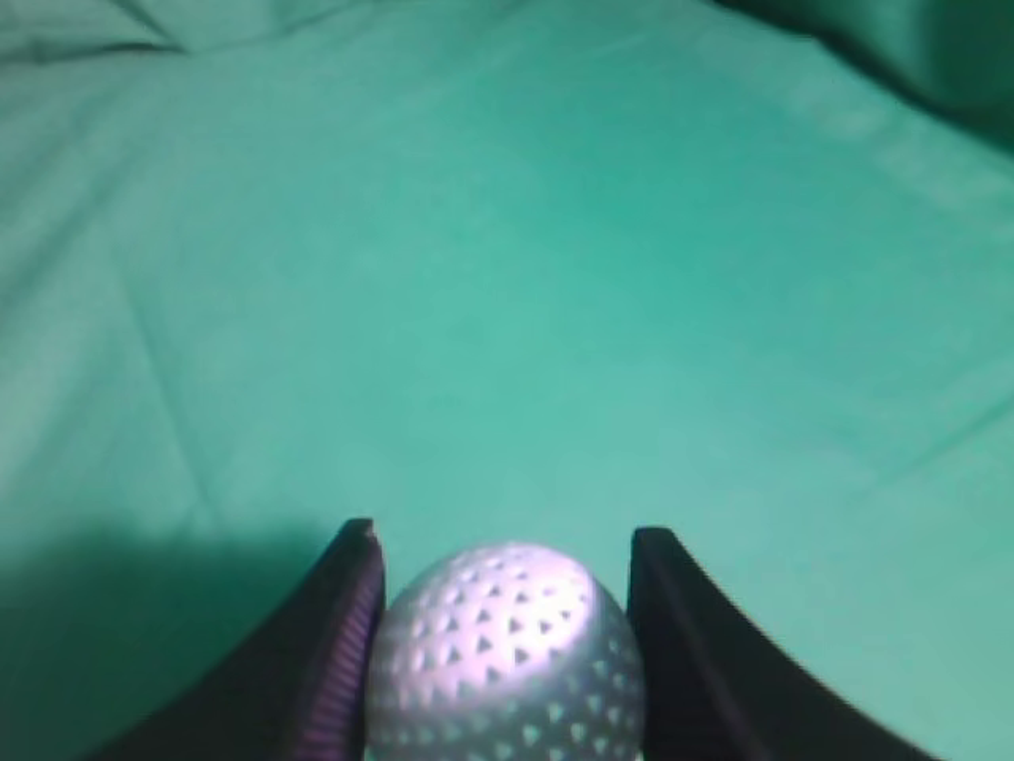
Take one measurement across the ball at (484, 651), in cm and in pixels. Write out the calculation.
True size ~ 3.3 cm
Edges: (374, 651), (637, 651)
Apparent size = 637 - 374 = 263 px
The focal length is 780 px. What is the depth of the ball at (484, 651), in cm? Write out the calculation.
Depth = focal length * true size / apparent size = 780 * 3.3 / 263 = 9.8 cm
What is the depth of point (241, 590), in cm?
20.2
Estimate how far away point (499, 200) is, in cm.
31.0
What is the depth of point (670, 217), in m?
0.298
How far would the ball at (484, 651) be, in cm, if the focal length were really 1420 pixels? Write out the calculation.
Depth = focal length * true size / apparent size = 1420 * 3.3 / 263 = 17.8 cm
